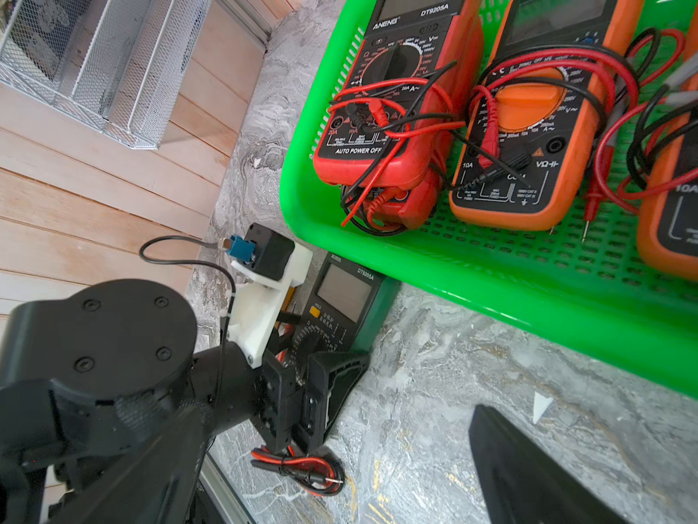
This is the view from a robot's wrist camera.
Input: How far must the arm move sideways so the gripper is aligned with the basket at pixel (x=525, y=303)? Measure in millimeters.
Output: That's 81 mm right.
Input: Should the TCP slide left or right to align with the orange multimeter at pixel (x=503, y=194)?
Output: Right.
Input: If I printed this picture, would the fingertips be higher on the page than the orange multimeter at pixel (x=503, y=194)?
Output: No.
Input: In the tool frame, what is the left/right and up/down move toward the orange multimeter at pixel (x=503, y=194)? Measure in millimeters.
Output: The gripper should go 109 mm right and 36 mm up.
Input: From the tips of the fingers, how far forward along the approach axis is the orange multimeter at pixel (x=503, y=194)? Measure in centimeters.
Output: About 13.2 cm.
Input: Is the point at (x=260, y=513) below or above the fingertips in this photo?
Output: The point at (x=260, y=513) appears below the fingertips in the photo.
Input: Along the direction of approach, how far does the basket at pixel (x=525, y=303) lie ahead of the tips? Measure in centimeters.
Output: About 4.4 cm, forward only.
